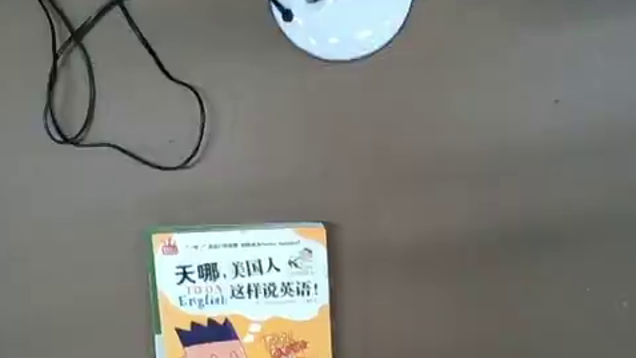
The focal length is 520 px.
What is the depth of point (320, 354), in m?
0.544
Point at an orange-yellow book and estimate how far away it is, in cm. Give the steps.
Position in the image: (239, 291)
Edge pixels: (154, 340), (330, 334)
Span in pixels = √((330 - 154)² + (340 - 334)²) = 176 px
Actual span ≈ 18.8 cm
Depth = focal length · actual span / span in pixels = 520 · 18.8 / 176 = 55.5 cm
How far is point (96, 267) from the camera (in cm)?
56.8
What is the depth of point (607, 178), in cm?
52.7
